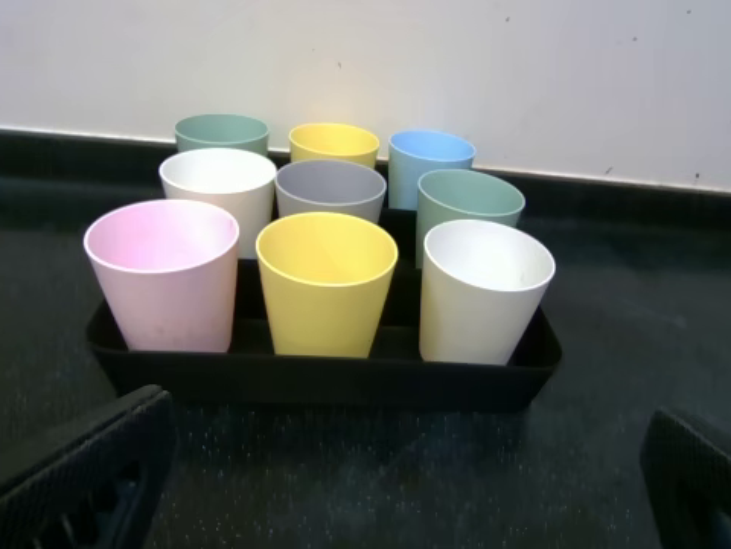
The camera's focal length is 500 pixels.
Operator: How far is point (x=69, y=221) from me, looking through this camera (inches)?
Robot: 16.8 inches
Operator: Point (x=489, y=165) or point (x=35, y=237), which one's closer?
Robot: point (x=35, y=237)
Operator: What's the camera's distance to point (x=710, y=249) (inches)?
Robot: 19.4 inches
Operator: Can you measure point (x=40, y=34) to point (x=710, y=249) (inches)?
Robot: 25.7 inches
